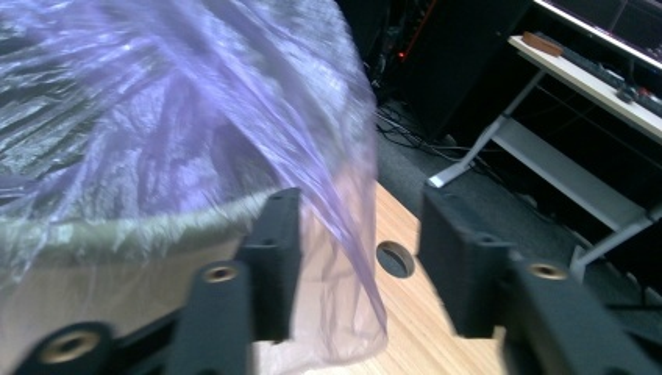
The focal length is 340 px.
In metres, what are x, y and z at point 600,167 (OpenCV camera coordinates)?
(1.308, -0.095, 1.631)

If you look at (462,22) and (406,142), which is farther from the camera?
(406,142)

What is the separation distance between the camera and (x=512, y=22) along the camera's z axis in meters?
1.347

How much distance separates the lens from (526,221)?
1800 mm

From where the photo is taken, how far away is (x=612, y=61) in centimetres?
142.6

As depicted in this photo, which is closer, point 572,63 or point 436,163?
point 572,63

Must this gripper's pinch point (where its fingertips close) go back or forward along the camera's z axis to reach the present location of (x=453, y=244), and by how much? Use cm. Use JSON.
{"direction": "back", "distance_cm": 3.3}

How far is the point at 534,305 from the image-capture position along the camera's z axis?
0.191ft

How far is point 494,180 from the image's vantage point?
1.977 meters

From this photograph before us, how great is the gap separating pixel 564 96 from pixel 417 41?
0.801m

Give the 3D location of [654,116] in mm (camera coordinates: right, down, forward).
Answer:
(1147, -251, 1193)

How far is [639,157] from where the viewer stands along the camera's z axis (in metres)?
1.523

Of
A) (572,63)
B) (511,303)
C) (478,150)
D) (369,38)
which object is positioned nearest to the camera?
(511,303)

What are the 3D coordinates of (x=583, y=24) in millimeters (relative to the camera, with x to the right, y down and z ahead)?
(1064, -687, 1418)

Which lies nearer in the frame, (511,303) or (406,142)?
(511,303)

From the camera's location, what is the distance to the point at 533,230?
5.764 feet

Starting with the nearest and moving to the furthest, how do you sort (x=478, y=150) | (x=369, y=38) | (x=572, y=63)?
(x=572, y=63) → (x=369, y=38) → (x=478, y=150)

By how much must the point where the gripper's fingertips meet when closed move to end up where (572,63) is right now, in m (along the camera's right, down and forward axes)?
(0.946, -0.497, 1.217)

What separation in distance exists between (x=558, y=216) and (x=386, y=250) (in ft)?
6.321

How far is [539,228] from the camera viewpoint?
1789 mm

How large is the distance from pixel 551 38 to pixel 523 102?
310 millimetres

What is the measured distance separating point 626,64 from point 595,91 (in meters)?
0.409

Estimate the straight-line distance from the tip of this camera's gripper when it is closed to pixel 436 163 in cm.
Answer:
187.3

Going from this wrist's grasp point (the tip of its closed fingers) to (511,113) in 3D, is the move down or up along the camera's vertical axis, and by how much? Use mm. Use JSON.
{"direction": "up", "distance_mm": 376}

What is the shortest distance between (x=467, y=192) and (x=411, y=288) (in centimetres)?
155.5

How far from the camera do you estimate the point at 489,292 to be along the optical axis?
0.074 meters

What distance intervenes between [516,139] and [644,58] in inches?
21.82
